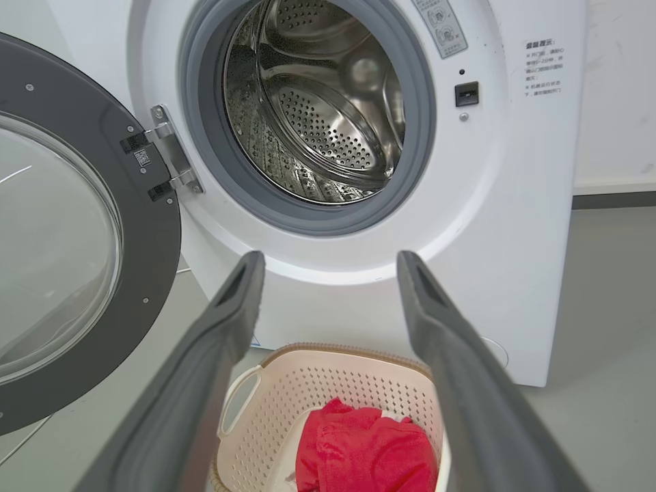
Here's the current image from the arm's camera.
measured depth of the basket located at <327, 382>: 59.8 centimeters
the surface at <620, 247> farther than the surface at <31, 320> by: 37.6 centimeters
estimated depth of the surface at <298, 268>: 58.1 centimeters
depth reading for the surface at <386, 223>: 47.3 centimeters
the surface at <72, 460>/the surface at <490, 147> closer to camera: the surface at <490, 147>
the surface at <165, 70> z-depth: 45.4 centimeters
